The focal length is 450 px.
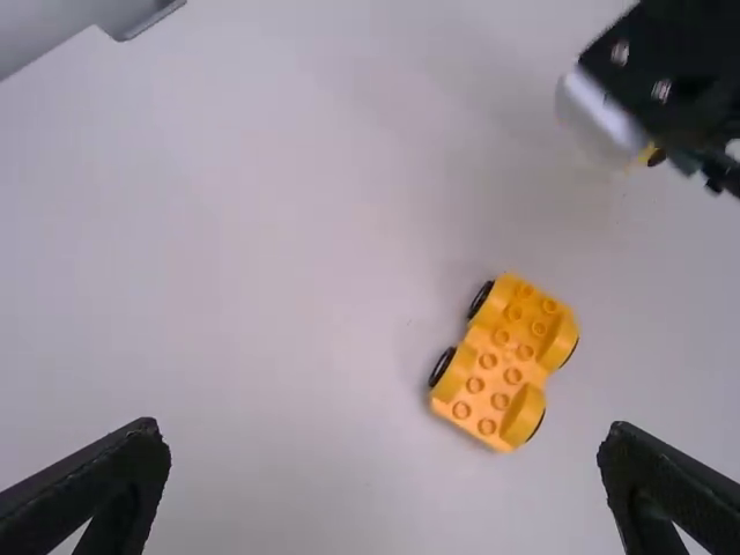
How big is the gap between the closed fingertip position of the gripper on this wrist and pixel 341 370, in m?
0.174

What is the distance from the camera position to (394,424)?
10.20 inches

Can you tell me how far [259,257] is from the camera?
0.284 m

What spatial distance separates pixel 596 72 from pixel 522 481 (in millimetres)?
211

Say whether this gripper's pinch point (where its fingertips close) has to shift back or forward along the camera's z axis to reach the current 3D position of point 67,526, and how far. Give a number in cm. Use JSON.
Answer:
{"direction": "back", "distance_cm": 2.8}

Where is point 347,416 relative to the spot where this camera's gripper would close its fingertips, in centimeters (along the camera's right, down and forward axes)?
(-1.9, 4.3, 16.3)

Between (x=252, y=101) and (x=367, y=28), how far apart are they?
0.111m

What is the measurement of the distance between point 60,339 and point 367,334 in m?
0.177

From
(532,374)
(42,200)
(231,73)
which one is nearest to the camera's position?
(532,374)

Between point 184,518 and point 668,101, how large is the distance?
0.944 feet

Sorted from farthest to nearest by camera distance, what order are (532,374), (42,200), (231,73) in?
(231,73) → (42,200) → (532,374)

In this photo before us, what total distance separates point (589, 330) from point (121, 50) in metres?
0.381

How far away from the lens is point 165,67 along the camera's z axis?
0.324m

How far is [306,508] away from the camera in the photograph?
0.241 meters

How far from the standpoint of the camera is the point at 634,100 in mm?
159

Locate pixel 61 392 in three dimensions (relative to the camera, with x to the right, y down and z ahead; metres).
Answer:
(-0.177, 0.062, 0.249)

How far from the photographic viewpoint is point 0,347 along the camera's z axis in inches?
10.00

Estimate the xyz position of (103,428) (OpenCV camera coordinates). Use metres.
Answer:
(-0.152, 0.080, 0.245)

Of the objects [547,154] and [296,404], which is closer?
[296,404]

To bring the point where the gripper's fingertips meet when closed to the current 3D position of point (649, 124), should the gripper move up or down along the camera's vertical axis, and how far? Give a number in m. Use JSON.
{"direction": "up", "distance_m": 0.090}

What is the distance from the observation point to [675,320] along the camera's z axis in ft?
0.966

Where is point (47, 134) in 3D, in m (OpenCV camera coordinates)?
(-0.223, -0.099, 0.300)

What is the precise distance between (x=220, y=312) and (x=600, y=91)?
0.737 ft

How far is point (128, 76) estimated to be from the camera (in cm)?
31.9

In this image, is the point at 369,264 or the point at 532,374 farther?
the point at 369,264

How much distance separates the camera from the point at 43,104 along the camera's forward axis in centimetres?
30.7

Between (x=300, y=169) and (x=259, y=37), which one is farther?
(x=259, y=37)
